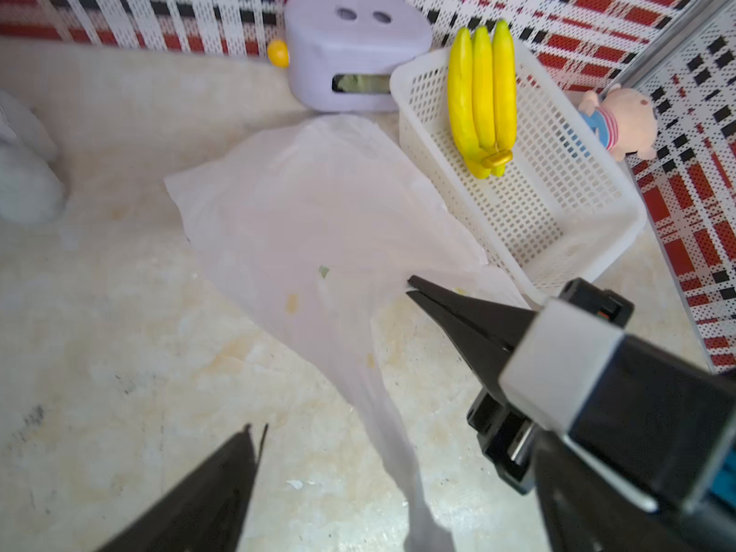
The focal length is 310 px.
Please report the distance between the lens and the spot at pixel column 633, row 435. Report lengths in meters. I'd estimate 0.068 meters.
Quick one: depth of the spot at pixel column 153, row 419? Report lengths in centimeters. 34.0 centimeters from the camera.
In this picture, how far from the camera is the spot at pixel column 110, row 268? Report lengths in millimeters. 373 millimeters.
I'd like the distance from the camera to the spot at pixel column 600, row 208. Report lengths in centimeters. About 46.6 centimeters from the camera.
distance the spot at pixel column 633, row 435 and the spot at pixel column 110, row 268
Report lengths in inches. About 18.3 inches apart.
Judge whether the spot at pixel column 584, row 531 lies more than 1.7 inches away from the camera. yes
